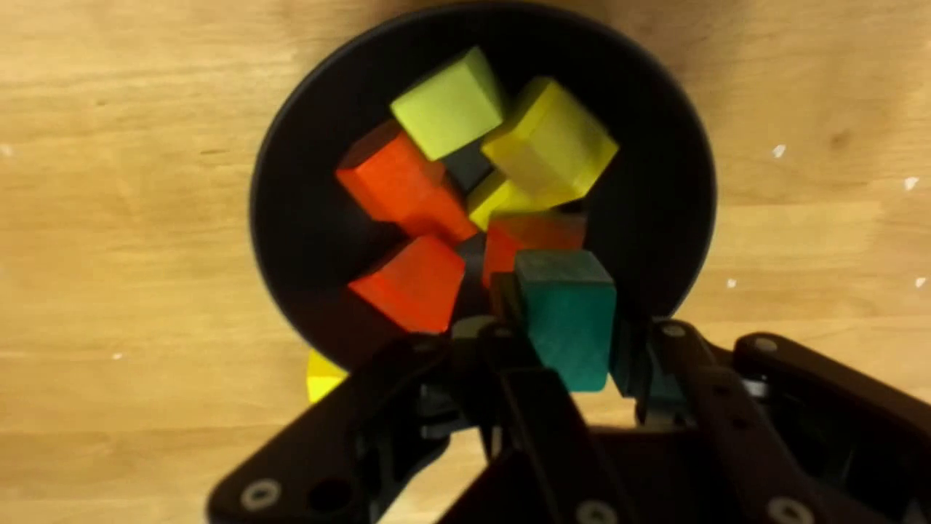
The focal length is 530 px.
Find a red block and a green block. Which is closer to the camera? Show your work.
Red block: pixel (409, 288), depth ≈ 23.6 cm
Green block: pixel (447, 110), depth ≈ 20.0 cm
Depths: 20.0 < 23.6
Closer to the camera: green block
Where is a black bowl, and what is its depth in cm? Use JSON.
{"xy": [318, 241], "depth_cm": 23.1}
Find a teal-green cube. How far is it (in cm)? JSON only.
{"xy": [567, 284], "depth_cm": 14.4}
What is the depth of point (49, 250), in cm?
27.3
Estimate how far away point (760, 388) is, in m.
0.116
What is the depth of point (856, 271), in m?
0.291
